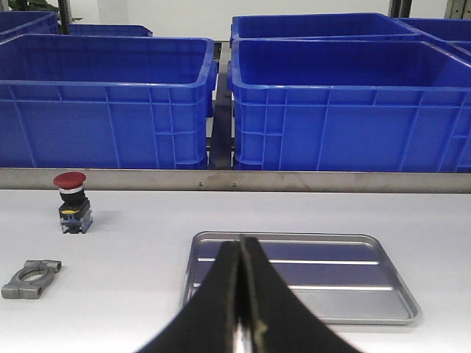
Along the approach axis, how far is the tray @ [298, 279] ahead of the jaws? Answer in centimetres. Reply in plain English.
Along where the gripper points, the separation between its tips and the tray @ [298, 279] is 23.9 centimeters.
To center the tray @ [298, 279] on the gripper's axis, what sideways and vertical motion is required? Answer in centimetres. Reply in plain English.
To line the gripper up with the tray @ [298, 279], it should move 6.8 centimeters to the right and 18.7 centimeters down.
